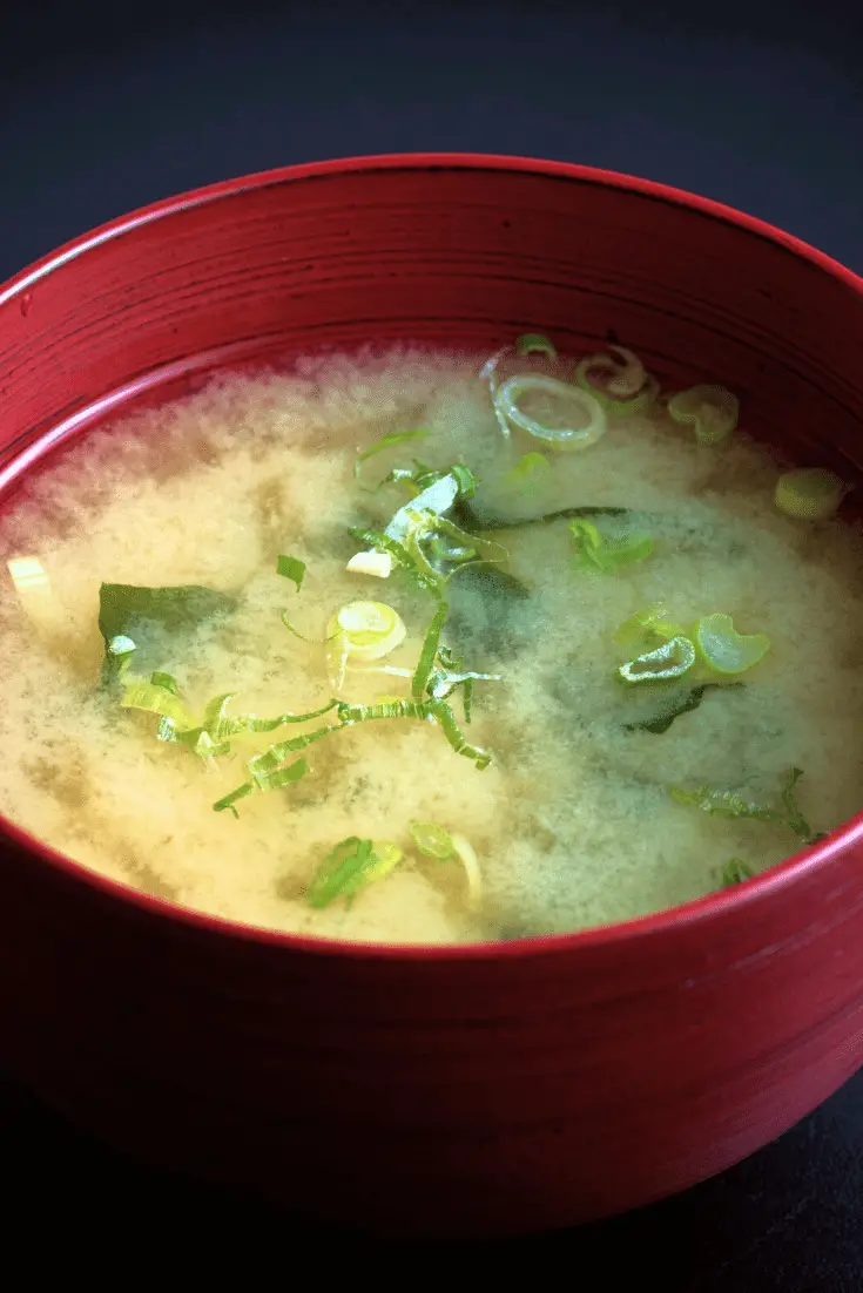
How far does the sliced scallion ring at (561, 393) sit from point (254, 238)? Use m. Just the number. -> 0.046
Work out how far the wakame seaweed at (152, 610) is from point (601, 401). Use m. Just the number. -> 0.071
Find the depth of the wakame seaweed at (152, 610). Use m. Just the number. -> 0.290
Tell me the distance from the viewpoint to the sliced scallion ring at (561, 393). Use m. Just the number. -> 0.323
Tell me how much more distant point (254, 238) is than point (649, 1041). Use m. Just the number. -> 0.086
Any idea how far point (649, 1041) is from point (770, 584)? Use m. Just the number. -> 0.079
